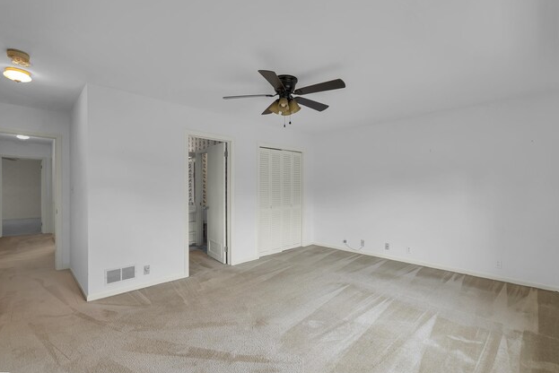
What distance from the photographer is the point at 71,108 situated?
13.1 ft

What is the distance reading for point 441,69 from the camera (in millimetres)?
2688

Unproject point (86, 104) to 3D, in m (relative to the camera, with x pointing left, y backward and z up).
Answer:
(2.27, -3.03, 0.97)

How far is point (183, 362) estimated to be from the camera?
6.39ft

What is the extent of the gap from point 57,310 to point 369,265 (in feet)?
13.8

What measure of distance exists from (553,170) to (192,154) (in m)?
5.96

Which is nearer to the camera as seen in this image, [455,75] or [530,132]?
[455,75]

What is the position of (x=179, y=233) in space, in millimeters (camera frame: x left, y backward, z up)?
(1445, -3698, -678)

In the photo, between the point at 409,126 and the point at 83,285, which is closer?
the point at 83,285

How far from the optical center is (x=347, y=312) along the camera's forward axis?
2.75 meters

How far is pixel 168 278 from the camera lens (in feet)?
11.7

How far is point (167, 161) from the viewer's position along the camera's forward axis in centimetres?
358

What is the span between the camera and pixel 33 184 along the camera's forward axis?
9.25 meters

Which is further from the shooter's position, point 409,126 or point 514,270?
point 409,126

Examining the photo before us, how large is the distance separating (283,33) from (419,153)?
3.41 m

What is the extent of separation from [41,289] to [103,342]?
193 centimetres

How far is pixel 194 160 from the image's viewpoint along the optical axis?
5.75 metres

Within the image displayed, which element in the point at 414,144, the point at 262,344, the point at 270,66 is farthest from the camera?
the point at 414,144

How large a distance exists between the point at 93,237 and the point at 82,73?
183 centimetres

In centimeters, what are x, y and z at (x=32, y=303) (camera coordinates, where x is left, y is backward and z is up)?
(278, -289, -132)

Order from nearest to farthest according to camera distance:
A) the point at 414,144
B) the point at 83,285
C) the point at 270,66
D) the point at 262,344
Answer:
the point at 262,344 → the point at 270,66 → the point at 83,285 → the point at 414,144

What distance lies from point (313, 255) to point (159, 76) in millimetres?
3872

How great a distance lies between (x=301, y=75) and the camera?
278cm
